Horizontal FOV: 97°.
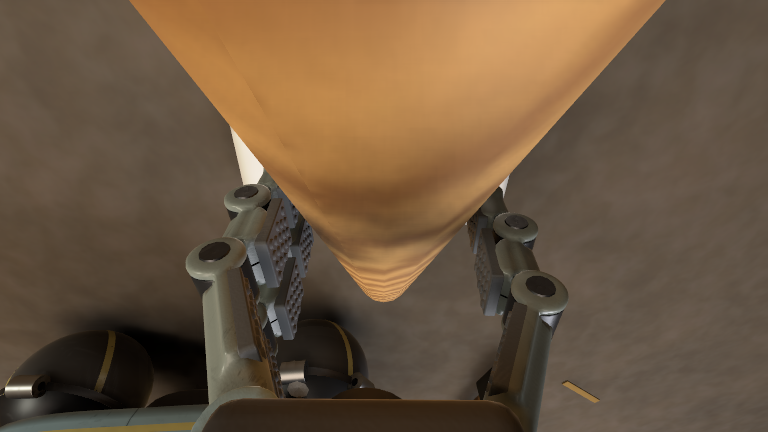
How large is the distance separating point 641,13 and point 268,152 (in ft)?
0.155

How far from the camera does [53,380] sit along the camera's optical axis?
461 mm

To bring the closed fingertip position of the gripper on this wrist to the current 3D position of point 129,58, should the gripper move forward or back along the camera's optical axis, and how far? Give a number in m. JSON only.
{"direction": "forward", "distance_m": 0.204}

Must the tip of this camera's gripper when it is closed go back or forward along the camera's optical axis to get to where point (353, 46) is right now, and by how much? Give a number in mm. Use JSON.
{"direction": "back", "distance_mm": 121}

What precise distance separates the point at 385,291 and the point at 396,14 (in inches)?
10.08

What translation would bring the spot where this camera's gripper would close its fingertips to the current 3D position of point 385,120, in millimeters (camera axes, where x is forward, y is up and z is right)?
(-113, 6, -1)

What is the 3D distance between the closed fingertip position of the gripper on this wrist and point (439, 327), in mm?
534

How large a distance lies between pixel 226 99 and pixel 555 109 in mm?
41

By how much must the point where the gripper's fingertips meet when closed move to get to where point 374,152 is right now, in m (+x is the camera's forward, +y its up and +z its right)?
(-0.106, 0.005, -0.002)

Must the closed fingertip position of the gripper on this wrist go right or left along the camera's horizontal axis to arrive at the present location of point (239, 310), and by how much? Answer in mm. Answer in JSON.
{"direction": "left", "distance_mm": 33}

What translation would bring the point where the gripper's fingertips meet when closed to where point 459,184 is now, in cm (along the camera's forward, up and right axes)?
(-9.2, 0.2, 1.1)

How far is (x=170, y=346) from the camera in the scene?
0.622 meters

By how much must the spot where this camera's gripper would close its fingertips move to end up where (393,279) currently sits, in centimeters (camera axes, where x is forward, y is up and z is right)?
(3.9, -3.7, 0.4)

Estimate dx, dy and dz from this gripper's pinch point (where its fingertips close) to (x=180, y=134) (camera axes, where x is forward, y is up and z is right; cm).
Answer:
(25.2, 9.2, -23.6)

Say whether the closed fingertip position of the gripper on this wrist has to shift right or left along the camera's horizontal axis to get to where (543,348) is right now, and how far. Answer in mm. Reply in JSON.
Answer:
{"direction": "right", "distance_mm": 39}

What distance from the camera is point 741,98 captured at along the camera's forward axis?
405 mm

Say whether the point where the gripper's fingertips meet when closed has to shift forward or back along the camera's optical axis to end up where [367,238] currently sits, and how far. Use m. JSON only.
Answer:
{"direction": "back", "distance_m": 0.059}

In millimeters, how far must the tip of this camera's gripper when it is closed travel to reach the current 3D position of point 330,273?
410

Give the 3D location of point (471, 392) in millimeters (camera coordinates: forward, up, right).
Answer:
(767, -394, 195)

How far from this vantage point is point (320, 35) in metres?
0.024
